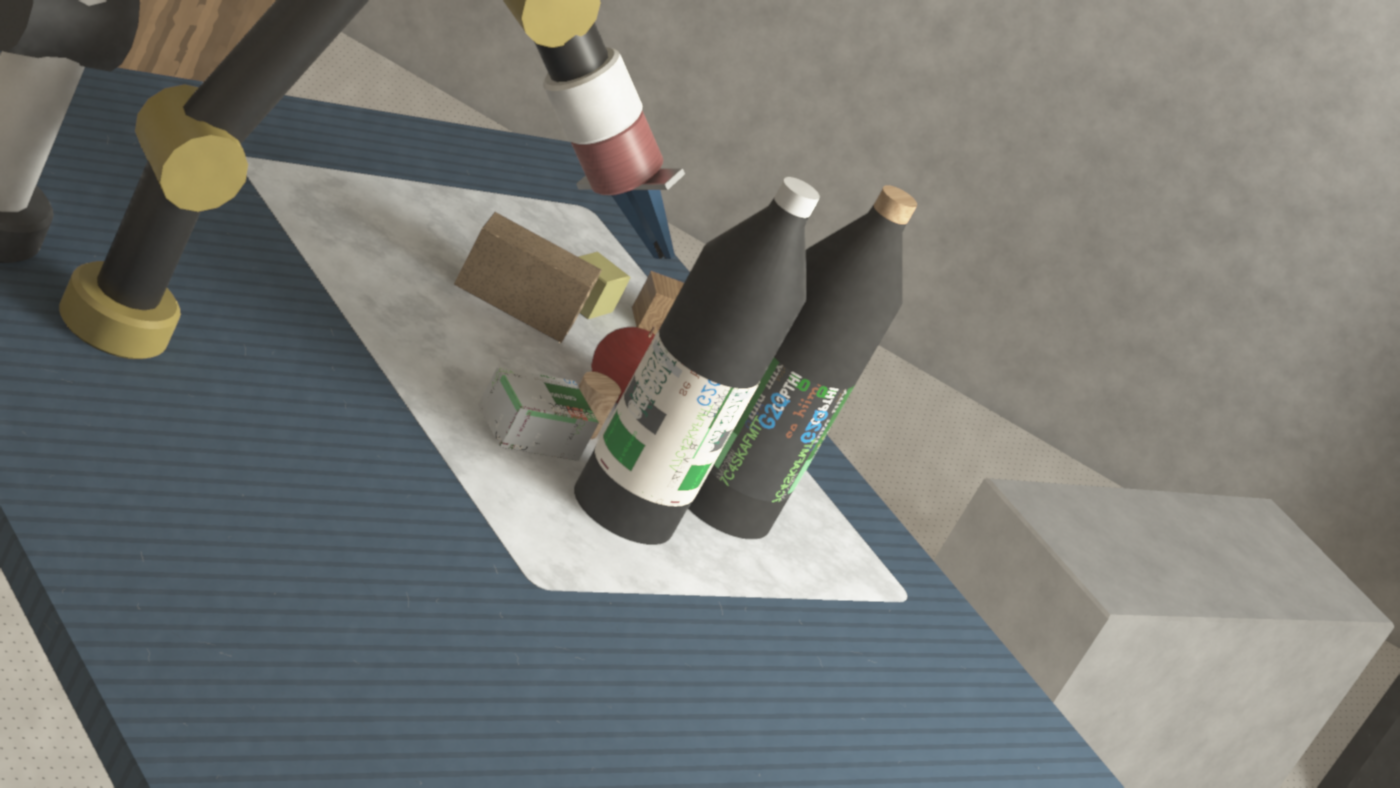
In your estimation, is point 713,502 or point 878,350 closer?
point 713,502

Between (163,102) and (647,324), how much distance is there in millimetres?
617

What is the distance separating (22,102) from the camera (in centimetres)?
207.1

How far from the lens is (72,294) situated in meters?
2.08

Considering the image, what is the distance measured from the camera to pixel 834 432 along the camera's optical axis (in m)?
4.74

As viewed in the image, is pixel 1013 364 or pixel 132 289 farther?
pixel 1013 364

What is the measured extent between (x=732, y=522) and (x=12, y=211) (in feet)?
2.02

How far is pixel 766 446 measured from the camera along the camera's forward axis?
2.26 metres

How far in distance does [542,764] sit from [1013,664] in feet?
1.86

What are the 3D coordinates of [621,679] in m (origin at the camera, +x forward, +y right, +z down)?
(2.042, -0.057, 0.206)

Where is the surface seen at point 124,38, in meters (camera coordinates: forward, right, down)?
(2.063, -0.420, -0.260)

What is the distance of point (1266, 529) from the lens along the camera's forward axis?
3.76 metres

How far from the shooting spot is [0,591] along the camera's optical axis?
3.32 meters

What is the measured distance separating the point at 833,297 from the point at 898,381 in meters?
2.85

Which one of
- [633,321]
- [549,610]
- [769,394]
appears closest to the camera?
[549,610]

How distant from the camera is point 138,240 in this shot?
6.760 ft

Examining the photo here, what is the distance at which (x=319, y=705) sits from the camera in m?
1.85
